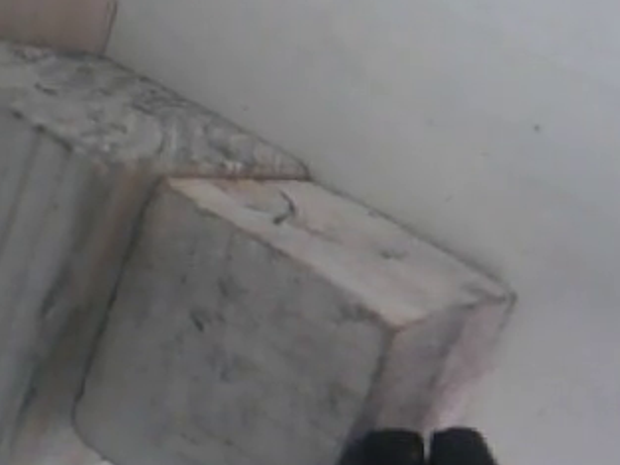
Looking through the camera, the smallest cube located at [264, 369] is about 5 inches away.
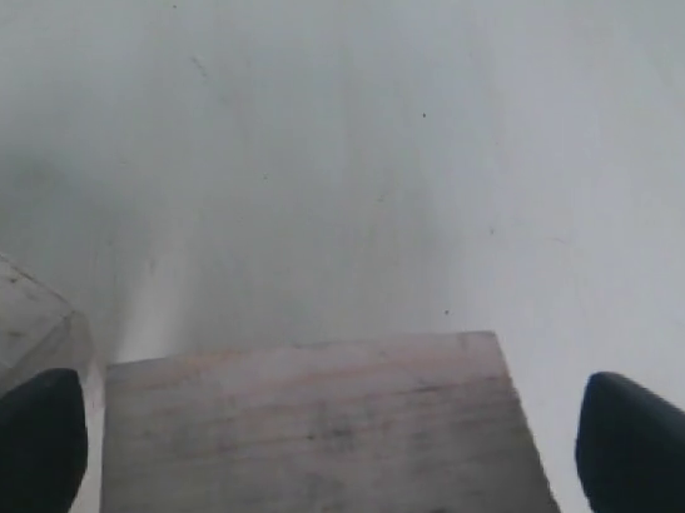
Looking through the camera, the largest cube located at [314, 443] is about 4 inches away.
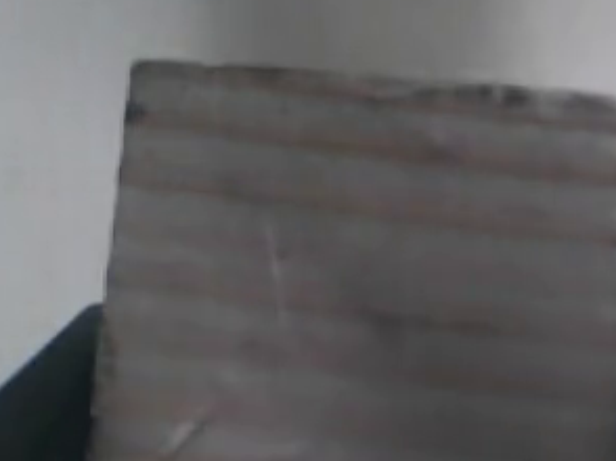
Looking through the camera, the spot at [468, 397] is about 4 inches away.
